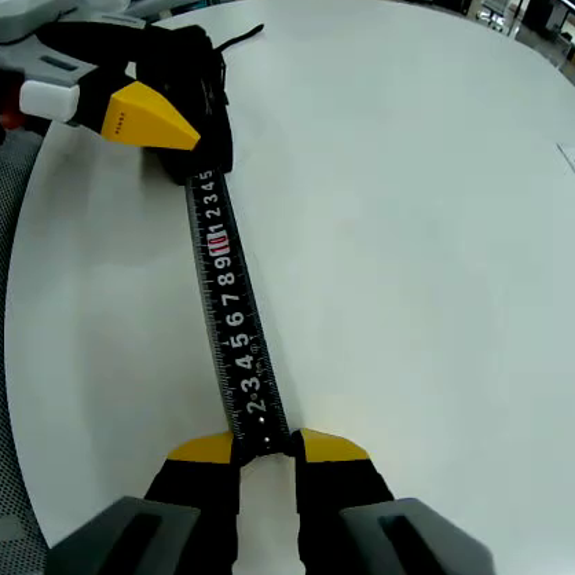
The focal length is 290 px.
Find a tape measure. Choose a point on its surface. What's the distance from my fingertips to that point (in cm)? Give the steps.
Where the fingertips would meet: pixel (279, 428), depth ~ 12.5 cm
Tape measure: pixel (246, 380), depth ~ 11.8 cm
Forward = object depth - fingertip depth = 11.8 - 12.5 = -0.7 cm
Right of the fingertips ~ -1.4 cm
Down from the fingertips ~ -2.6 cm
Distance = sqrt(forward**2 + right**2 + down**2) = sqrt((-0.7)**2 + (-1.4)**2 + (-2.6)**2) = 3.0 cm
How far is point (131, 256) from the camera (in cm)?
15.8
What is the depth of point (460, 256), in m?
0.147
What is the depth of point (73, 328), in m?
0.148
